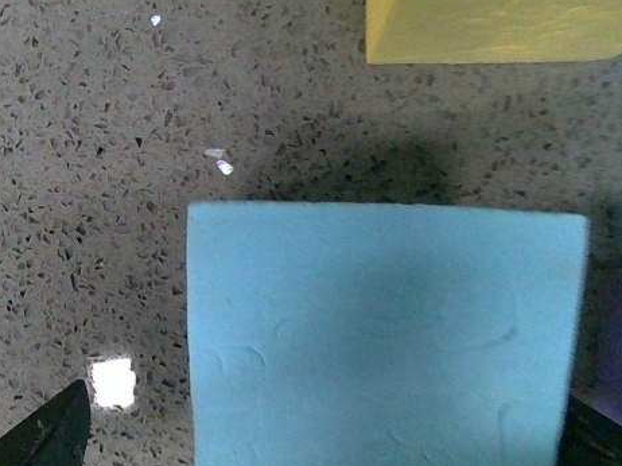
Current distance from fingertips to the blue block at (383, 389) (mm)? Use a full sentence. Right now, the blue block at (383, 389) is 29 mm from the gripper tips.
